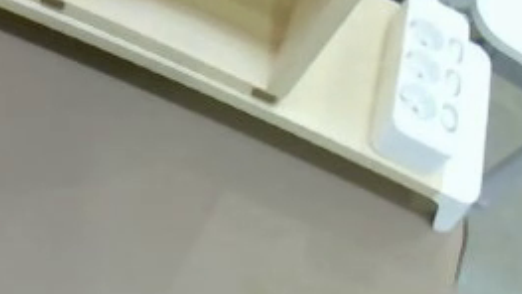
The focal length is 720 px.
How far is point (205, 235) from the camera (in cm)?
58.5
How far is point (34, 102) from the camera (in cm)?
58.2
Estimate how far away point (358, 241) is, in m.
0.629
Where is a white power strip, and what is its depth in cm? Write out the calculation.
Pixel: (431, 62)
Endpoints: (381, 68), (464, 97)
Span in the image = √((464 - 381)² + (97 - 68)²) = 88 px
Actual span ≈ 7.9 cm
Distance from the camera = focal length × actual span / span in the image = 720 × 7.9 / 88 = 64.6 cm
